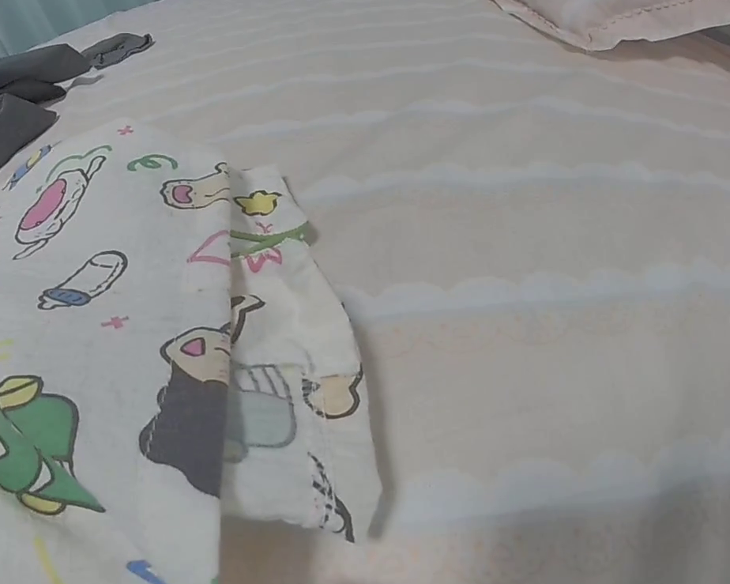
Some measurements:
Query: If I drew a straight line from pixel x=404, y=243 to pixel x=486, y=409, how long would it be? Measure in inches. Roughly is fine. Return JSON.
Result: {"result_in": 3}
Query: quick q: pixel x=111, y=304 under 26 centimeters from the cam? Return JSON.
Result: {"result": true}
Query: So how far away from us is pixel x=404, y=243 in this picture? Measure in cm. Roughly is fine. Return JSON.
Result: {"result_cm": 18}
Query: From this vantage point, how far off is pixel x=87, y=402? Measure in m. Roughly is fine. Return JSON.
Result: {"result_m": 0.09}
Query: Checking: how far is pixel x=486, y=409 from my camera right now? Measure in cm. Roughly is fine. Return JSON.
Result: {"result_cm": 13}
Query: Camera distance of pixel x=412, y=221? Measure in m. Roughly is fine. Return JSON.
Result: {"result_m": 0.19}
